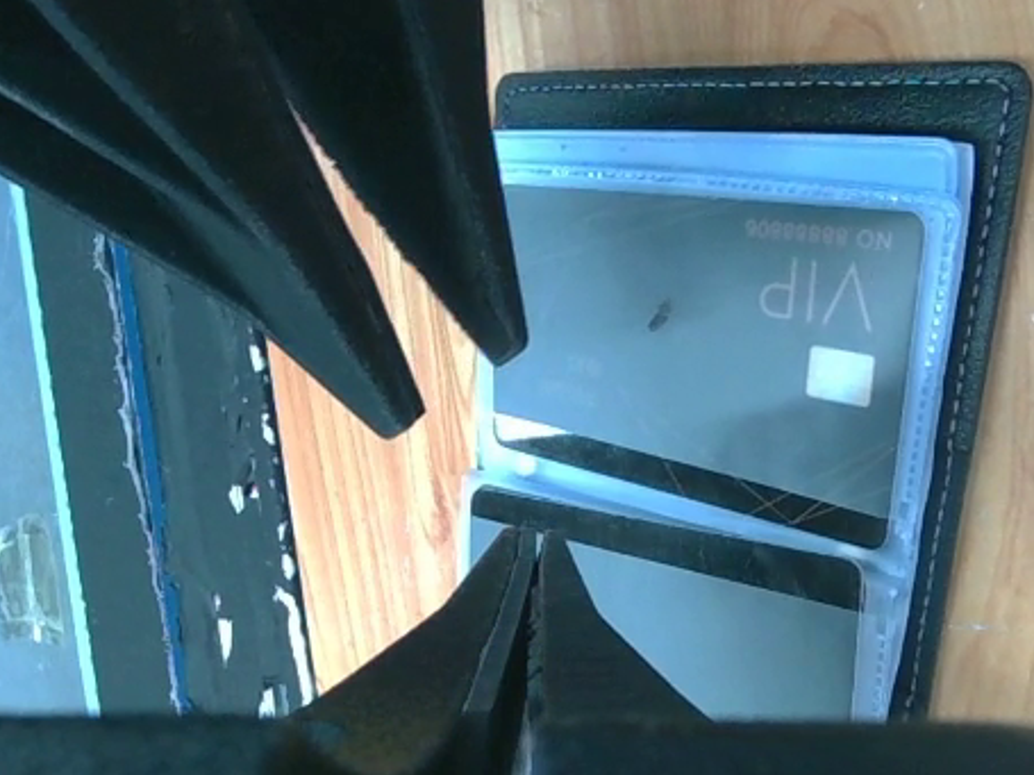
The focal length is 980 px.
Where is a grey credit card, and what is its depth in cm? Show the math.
Pixel: (703, 382)
Endpoints: (693, 499), (717, 197)
Size in the image = sqrt((717 - 693)^2 + (499 - 197)^2) = 303 px
True size ≈ 5.3 cm
Distance from the camera = focal length * true size / size in the image = 980 * 5.3 / 303 = 17.1 cm
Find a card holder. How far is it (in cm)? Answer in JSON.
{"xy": [957, 101], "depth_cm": 14.6}
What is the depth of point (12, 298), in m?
0.35
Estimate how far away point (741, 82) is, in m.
0.17
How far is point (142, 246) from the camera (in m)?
0.14
